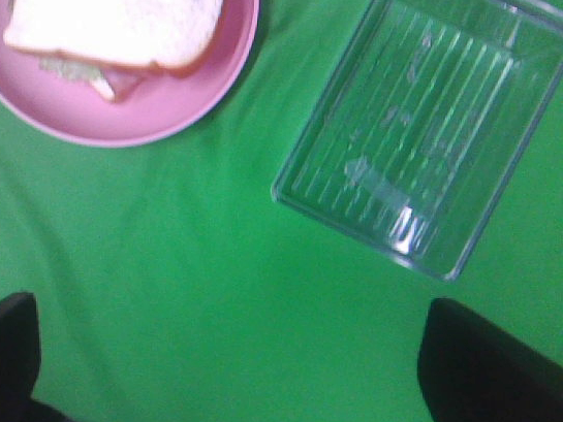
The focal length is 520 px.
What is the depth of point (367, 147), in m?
0.382
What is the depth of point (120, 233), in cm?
38.7
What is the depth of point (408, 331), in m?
0.384
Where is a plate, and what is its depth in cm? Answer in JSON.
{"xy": [164, 104], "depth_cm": 38.0}
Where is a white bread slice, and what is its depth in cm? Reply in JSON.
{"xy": [106, 18], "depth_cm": 34.3}
